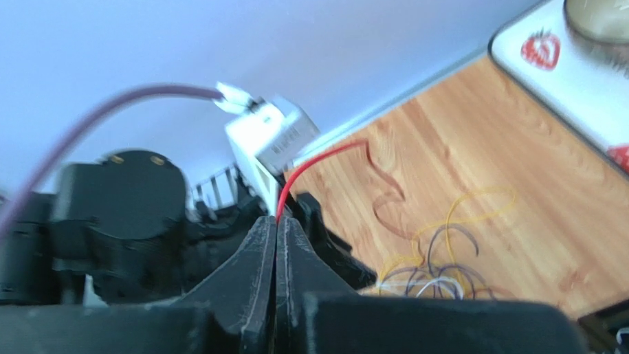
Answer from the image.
* **real distance point (625, 340) to point (269, 179):** 40 cm
* **estimated depth of point (564, 227):** 52 cm
* **measured depth of point (269, 179):** 28 cm
* **point (560, 40) or point (89, 330) farther away:** Point (560, 40)
* **point (617, 84) compared to point (625, 340), nearer:** Point (625, 340)
* **depth reading for point (550, 28):** 64 cm
